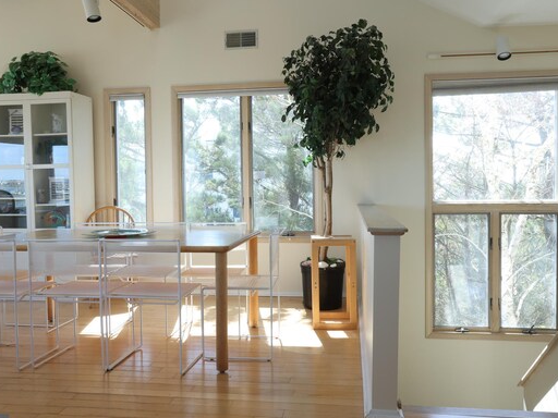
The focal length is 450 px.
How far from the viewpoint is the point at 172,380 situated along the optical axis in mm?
2416

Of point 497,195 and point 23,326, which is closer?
point 23,326

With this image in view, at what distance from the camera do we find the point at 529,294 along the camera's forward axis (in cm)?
406

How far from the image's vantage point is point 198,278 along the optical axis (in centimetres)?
340

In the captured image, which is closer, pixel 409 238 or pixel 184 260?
pixel 184 260

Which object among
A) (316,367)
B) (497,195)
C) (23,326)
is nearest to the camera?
(316,367)

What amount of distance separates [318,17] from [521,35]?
5.89 ft

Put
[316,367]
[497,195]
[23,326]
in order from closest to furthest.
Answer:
[316,367] → [23,326] → [497,195]

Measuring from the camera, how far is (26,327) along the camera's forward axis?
3.39 metres

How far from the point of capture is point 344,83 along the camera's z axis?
337 centimetres

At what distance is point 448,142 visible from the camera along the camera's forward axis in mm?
4098

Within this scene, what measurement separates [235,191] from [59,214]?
169cm

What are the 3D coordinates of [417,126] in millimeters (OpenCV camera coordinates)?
(1260, -747, 4045)

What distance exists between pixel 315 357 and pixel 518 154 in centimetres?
271

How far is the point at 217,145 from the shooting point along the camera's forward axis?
4.37m

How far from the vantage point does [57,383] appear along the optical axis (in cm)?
240

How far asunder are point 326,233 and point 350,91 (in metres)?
1.15

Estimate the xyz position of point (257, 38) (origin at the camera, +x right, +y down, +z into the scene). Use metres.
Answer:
(-0.20, -1.60, 4.18)

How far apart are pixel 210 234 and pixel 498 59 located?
2907 mm

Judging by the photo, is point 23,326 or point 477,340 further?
point 477,340

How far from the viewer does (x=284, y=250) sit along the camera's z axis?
4.26 metres

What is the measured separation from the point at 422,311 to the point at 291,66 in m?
2.51

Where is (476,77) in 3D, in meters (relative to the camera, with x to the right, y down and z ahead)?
(1.76, -1.17, 3.95)
